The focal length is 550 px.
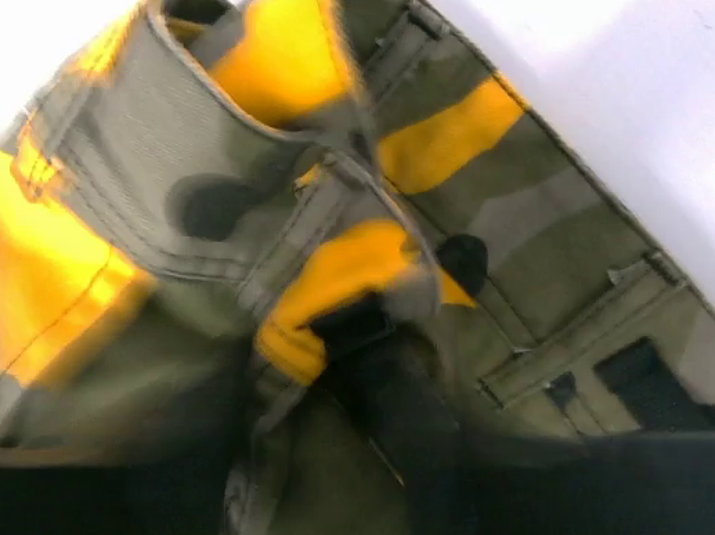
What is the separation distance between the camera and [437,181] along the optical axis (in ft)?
0.48

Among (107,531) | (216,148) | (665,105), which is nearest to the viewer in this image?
(107,531)

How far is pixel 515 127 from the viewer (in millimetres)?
140

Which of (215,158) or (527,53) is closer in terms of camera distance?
(215,158)

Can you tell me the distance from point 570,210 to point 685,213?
30 mm

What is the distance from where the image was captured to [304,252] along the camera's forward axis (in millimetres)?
113

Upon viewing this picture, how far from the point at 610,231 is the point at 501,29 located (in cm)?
5.8

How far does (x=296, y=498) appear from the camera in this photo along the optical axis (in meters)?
0.12

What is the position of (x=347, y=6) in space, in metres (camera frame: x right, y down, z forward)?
(-0.003, -0.065, 0.135)

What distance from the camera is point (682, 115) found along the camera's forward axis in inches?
5.40

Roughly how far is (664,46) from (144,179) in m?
0.12

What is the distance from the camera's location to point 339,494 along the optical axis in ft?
0.40

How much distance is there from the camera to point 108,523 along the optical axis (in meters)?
0.06

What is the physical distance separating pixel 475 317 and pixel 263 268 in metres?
0.06

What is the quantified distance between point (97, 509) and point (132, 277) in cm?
6.0

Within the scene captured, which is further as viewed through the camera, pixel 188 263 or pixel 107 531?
pixel 188 263

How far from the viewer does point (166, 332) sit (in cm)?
11.5

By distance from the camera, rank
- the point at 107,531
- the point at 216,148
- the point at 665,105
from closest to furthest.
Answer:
the point at 107,531
the point at 216,148
the point at 665,105

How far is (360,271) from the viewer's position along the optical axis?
11.2cm

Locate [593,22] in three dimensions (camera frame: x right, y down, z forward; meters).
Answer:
(0.057, -0.060, 0.134)

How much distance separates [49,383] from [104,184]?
0.151ft

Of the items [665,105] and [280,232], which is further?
[665,105]

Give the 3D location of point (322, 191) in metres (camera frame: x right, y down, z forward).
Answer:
(-0.007, -0.016, 0.112)
